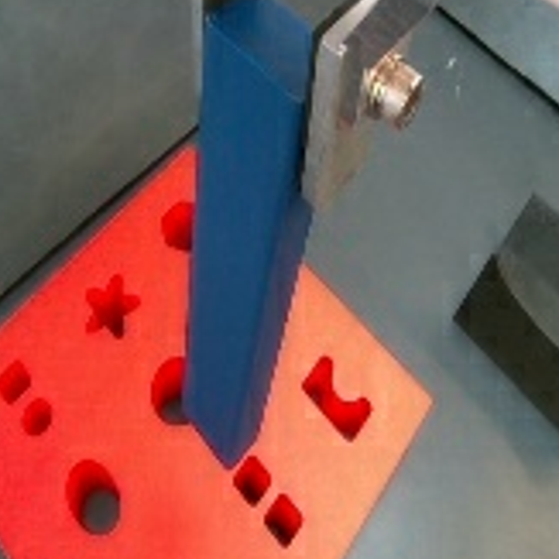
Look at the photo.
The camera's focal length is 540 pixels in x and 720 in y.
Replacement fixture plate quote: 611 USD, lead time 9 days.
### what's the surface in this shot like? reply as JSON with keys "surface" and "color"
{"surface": "flat, smooth", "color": "grey"}

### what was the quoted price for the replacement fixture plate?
The replacement fixture plate was quoted at 611 USD.

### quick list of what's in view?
blue bar, red board with shaped holes, metal gripper part with bolt, dark block

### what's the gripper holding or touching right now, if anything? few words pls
a long blue bar

### What distance is the red block located at 173,444 from the camera at?
Approx. 32.9 cm

### Is the spot at 372,241 less than 20 cm from the camera? (Y/N)
N

